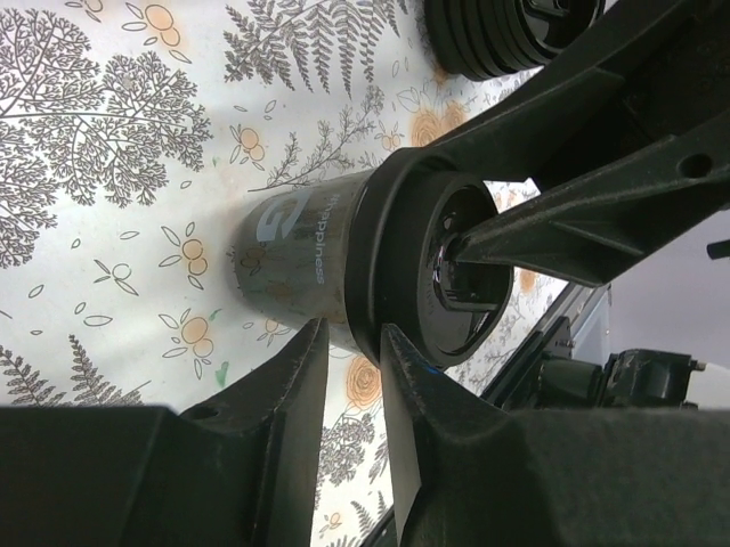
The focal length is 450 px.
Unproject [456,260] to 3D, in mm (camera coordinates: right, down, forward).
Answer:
(37, -6, 163)

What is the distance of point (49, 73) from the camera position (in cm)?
15.6

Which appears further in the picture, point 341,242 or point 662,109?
point 662,109

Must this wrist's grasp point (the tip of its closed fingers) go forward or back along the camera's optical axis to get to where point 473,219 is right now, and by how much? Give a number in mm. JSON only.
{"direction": "forward", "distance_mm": 20}

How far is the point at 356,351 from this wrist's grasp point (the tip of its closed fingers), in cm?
1.9

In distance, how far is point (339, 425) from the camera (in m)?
0.279

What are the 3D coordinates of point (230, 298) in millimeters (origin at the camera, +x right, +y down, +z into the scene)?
(-60, 10, 216)

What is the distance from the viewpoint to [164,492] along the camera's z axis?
33mm

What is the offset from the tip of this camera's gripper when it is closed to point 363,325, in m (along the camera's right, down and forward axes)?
(0.004, -0.003, -0.004)

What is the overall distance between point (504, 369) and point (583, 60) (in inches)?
13.35

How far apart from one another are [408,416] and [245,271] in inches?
5.80

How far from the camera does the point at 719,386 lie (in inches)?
15.03

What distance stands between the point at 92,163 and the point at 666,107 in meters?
0.222

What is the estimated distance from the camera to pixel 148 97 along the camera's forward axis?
0.181 meters

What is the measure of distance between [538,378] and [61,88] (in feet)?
1.592

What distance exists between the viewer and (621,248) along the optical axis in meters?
0.174

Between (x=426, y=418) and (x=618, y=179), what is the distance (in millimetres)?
124

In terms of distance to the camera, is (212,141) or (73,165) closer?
(73,165)

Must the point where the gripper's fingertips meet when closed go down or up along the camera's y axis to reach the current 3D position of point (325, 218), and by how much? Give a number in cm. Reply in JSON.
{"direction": "up", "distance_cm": 3.9}

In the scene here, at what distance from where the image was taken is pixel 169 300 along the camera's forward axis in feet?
0.636

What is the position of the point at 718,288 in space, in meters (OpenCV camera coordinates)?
(0.501, 0.016, 0.612)

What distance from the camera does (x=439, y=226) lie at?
0.153 m

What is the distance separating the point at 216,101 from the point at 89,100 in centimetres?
5.4

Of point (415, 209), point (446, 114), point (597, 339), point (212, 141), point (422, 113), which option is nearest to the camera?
point (415, 209)

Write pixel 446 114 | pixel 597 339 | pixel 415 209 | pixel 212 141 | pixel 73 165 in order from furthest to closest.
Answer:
pixel 597 339 > pixel 446 114 > pixel 212 141 > pixel 73 165 > pixel 415 209

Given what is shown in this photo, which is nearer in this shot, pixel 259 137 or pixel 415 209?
pixel 415 209

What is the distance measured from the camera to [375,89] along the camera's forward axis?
28.0 cm
